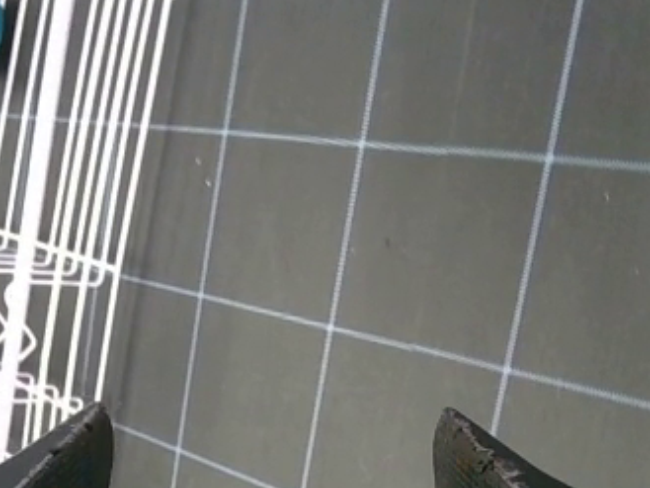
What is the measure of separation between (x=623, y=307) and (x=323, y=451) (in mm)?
190

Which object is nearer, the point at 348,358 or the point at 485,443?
the point at 485,443

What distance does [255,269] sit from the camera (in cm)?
49.3

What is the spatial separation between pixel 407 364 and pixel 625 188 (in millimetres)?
144

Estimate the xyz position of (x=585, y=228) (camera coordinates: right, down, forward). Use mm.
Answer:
(127, -7, 386)

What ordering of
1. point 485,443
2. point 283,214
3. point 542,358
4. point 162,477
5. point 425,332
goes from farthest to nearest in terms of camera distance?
point 162,477 > point 283,214 > point 425,332 > point 542,358 > point 485,443

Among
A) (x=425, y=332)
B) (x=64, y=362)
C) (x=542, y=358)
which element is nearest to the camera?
(x=542, y=358)

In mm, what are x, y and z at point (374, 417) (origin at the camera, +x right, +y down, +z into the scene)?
(28, 100, 440)

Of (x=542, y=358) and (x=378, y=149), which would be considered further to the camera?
(x=378, y=149)

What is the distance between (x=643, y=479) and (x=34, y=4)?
55.5 cm

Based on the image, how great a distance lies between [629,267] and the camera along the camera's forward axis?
37.4cm

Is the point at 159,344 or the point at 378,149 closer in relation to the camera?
the point at 378,149

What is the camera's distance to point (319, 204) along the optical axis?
0.471 m

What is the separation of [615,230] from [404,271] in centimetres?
11.3

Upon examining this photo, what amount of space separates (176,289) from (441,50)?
0.233 m

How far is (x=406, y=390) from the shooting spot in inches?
16.96

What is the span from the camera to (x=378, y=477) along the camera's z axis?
0.436 metres

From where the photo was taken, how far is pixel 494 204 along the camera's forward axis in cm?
41.2

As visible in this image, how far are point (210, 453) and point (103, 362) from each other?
0.118m

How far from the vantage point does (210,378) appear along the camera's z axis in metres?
0.507

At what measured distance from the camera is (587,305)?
0.382 m

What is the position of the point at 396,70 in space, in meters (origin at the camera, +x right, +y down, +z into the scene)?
(0.039, -0.096, 0.450)

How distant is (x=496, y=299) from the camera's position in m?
0.407
